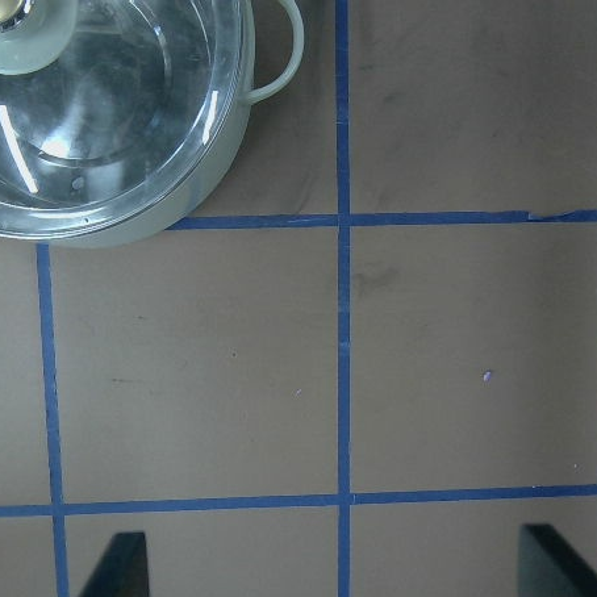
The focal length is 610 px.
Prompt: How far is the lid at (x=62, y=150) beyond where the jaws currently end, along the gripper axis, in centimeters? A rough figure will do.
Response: 24 cm.

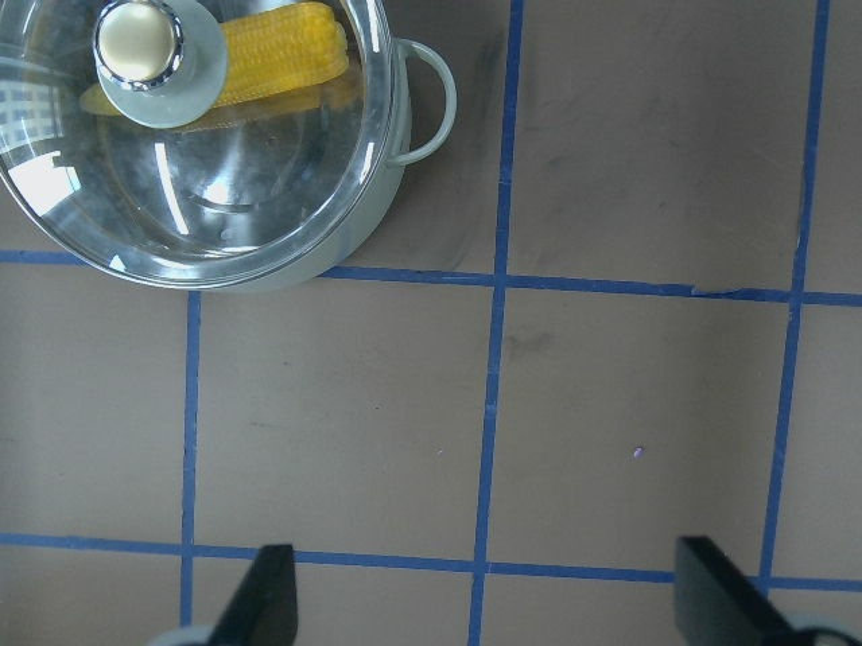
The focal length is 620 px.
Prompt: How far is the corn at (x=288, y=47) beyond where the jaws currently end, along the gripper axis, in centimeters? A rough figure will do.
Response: 24 cm.

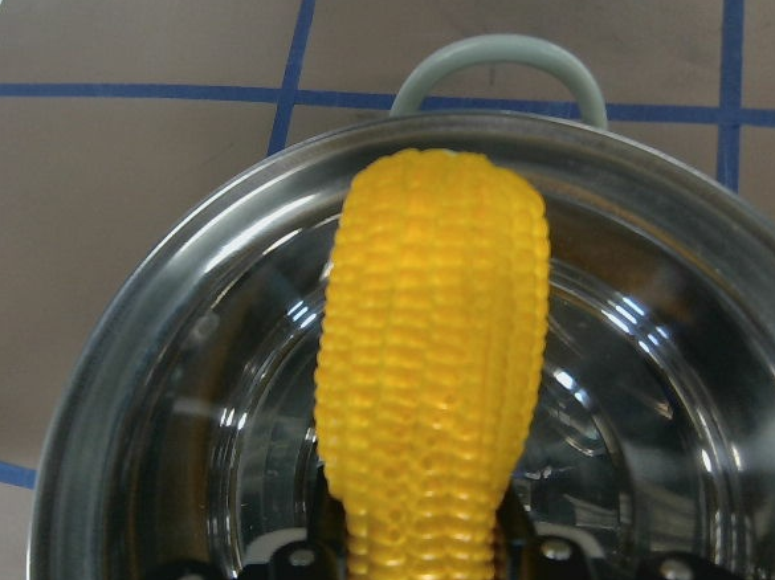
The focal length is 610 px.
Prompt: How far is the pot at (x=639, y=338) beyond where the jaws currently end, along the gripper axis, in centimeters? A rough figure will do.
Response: 5 cm.

